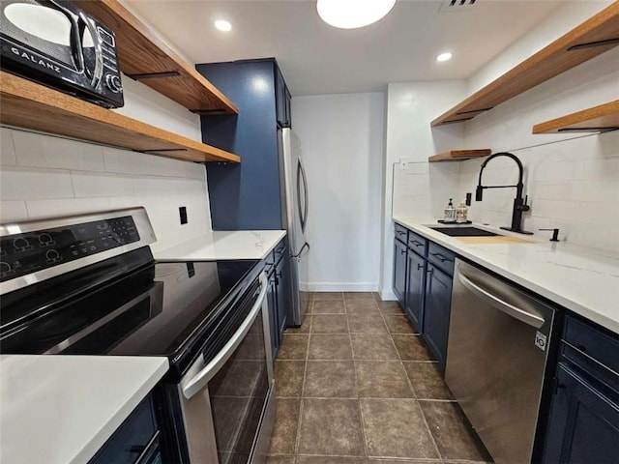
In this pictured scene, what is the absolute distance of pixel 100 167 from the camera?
119 cm

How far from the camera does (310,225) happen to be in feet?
10.4

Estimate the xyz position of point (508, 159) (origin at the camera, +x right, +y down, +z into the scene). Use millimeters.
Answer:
(1526, -553, 2010)

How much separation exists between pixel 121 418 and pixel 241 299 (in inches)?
23.9

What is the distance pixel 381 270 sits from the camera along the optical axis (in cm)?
308

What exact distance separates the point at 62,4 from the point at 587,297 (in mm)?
1676

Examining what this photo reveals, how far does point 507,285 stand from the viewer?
3.45ft

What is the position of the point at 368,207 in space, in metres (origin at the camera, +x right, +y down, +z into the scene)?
(0.69, -0.29, 3.08)

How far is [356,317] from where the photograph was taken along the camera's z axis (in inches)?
103

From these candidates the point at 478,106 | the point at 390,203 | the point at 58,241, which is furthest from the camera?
the point at 390,203

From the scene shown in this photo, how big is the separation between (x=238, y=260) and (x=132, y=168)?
0.75 metres

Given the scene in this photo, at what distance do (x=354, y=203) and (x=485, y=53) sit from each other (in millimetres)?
1700

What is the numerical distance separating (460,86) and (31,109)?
3.12 metres

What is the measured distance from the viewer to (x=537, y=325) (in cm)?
90

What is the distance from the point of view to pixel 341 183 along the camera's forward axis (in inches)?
119

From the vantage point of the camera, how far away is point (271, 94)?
6.84 ft

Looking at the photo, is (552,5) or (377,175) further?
(377,175)

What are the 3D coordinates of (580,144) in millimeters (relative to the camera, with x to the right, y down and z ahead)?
(1480, -477, 1428)

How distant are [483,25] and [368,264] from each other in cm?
233

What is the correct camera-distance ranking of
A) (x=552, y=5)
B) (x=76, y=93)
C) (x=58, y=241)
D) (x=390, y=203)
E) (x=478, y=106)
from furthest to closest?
(x=390, y=203)
(x=478, y=106)
(x=552, y=5)
(x=58, y=241)
(x=76, y=93)

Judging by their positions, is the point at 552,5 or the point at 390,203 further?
the point at 390,203

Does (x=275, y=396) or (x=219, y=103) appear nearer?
(x=275, y=396)

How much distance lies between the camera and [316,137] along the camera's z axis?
9.73ft
